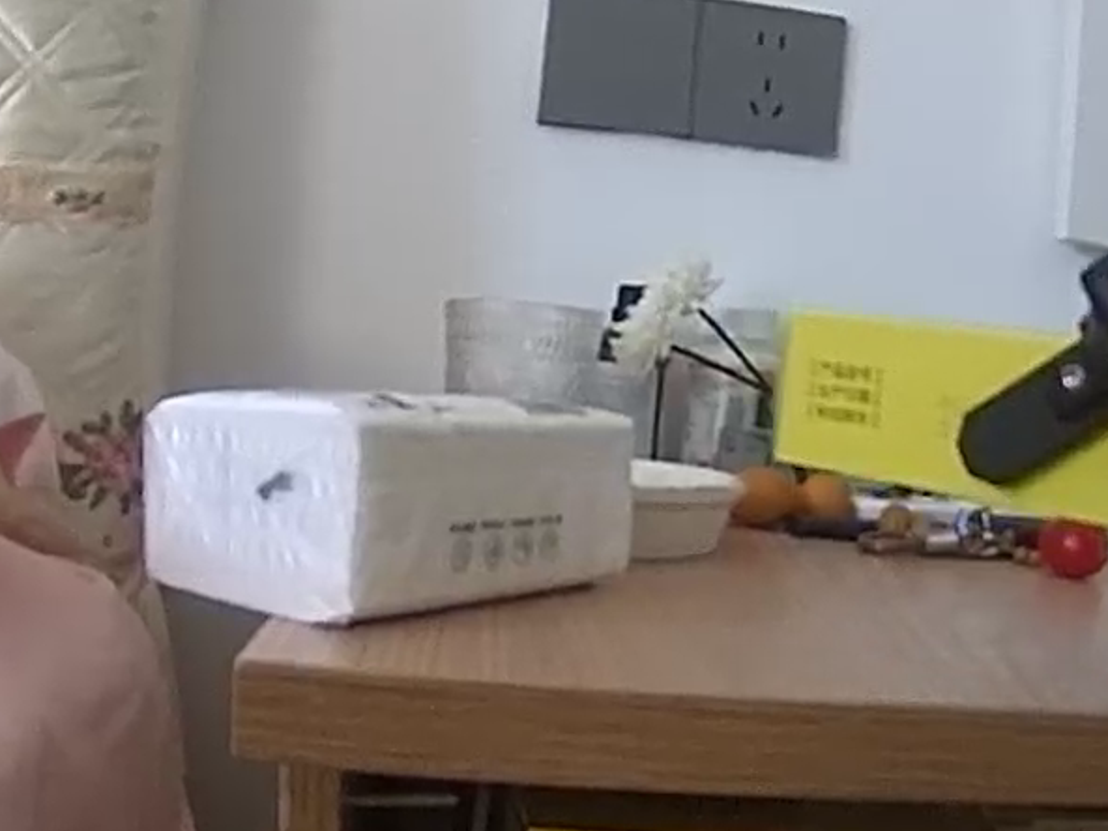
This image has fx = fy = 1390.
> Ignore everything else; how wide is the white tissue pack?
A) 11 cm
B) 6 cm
B
